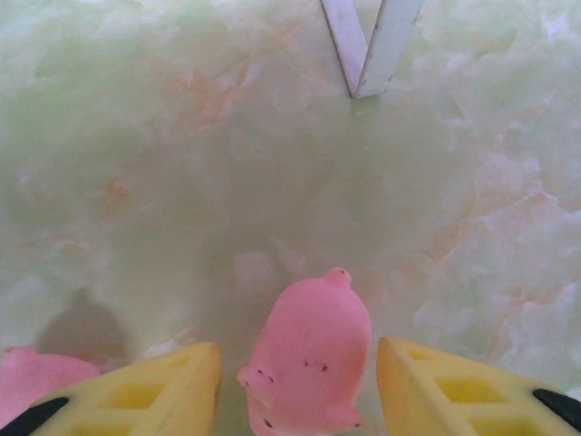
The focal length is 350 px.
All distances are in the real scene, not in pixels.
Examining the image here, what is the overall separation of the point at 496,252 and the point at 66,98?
169 mm

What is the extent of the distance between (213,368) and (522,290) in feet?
0.34

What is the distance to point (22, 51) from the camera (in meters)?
0.14

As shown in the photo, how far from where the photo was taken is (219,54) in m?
0.14

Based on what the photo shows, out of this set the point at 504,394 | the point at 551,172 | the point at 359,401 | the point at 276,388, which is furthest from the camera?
the point at 551,172

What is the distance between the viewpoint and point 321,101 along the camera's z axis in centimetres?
13.6

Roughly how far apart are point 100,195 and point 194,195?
1.33 inches

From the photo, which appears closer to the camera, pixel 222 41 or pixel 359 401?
pixel 359 401

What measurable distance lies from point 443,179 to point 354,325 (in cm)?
6.8

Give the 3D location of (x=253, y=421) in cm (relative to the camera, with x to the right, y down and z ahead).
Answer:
(-1.1, 5.5, 9.5)

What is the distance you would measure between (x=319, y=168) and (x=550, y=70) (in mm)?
103

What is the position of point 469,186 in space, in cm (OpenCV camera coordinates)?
(6.4, -1.2, 12.8)

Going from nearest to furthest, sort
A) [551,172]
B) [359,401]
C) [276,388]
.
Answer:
[276,388], [359,401], [551,172]

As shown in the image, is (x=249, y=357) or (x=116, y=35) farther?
(x=116, y=35)

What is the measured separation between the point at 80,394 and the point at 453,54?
0.536ft

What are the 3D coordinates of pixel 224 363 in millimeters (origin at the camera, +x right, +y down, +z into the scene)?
(-22, 46, 112)

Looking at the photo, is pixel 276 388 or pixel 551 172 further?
pixel 551 172

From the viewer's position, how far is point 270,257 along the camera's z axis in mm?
120

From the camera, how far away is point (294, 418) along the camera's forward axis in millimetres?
86

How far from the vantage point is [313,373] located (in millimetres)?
88

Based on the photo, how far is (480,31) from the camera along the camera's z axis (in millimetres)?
145

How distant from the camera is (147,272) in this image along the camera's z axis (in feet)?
0.39

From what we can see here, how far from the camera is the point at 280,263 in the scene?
0.393 ft
